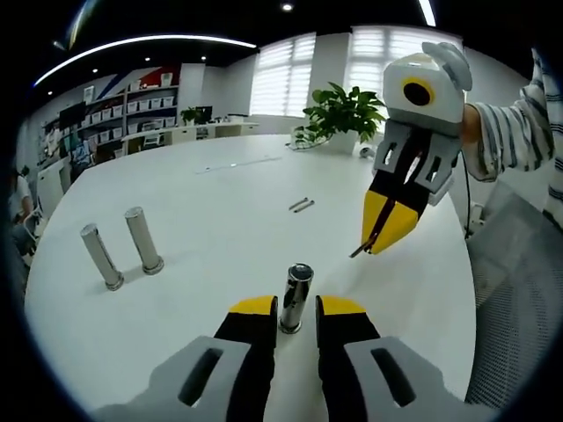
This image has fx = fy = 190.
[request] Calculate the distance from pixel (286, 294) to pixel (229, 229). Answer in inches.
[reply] 5.7 in
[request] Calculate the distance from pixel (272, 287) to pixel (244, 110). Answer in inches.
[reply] 184.4 in
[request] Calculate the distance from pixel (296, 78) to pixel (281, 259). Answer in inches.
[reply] 141.7 in
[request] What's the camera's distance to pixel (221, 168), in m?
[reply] 0.442 m
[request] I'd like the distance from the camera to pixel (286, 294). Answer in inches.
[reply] 4.1 in
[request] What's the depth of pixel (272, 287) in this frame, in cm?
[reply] 15.7 cm
